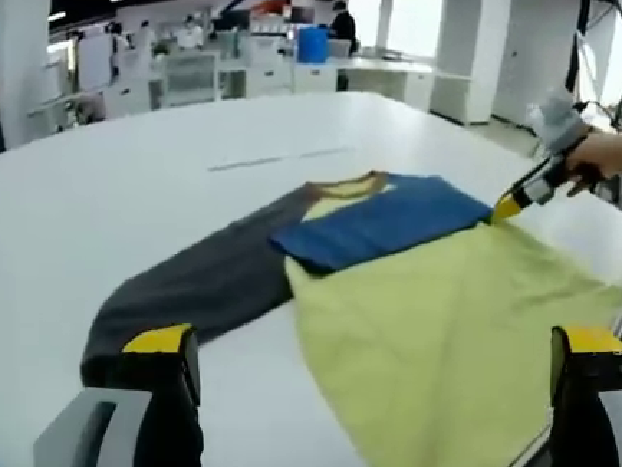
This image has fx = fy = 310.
Question: Please compute the straight-line distance between the blue sleeve at 375,223 and the grey sleeve at 203,280.
1) 226 centimeters 2) 104 centimeters 3) 22 centimeters 4) 48 centimeters
Answer: 3

Question: Please compute the straight-line distance between the tan collar at 354,187 and the spot at pixel 430,322.
1) 14 centimeters 2) 52 centimeters 3) 27 centimeters
Answer: 3

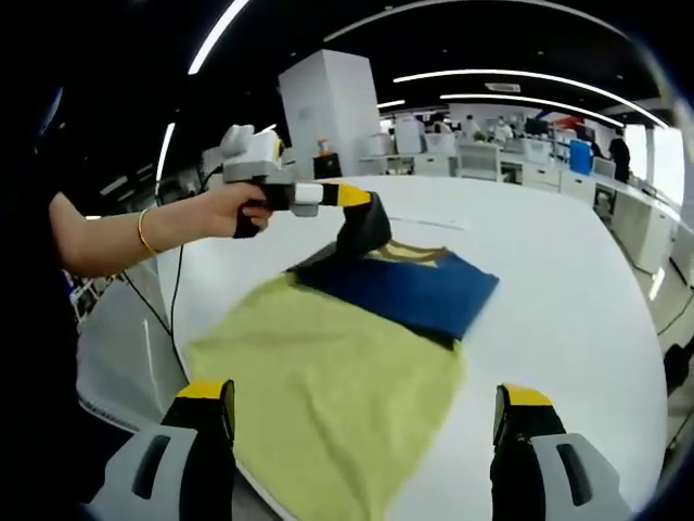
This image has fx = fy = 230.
Question: Please compute the straight-line distance between the yellow T-shirt at 325,375 and the spot at pixel 192,269.
1) 89 centimeters 2) 61 centimeters
Answer: 2

Question: Please compute the straight-line distance between the spot at pixel 337,202 and the spot at pixel 306,444.
1) 12 centimeters 2) 53 centimeters 3) 111 centimeters 4) 25 centimeters
Answer: 4

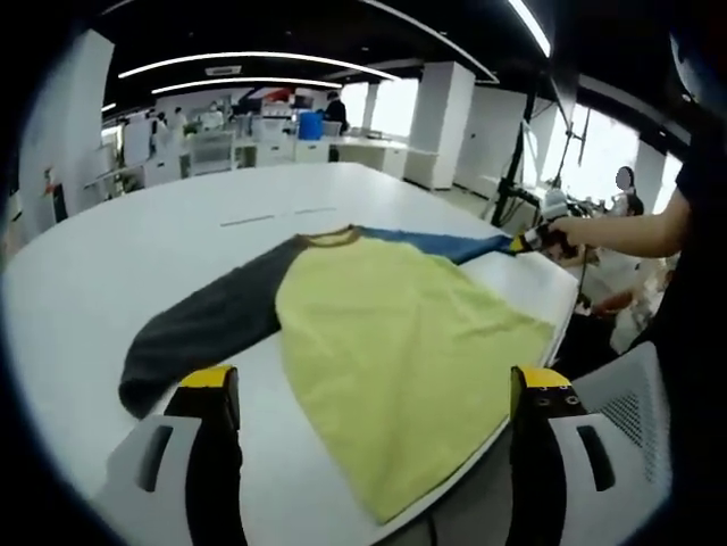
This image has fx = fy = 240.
Question: Please compute the straight-line distance between the spot at pixel 248,378 and the yellow raglan shirt at 392,336.
1) 25 centimeters 2) 17 centimeters
Answer: 2

Question: Please compute the straight-line distance between the spot at pixel 415,81 and the spot at pixel 454,187.
1) 447 centimeters 2) 277 centimeters
Answer: 2

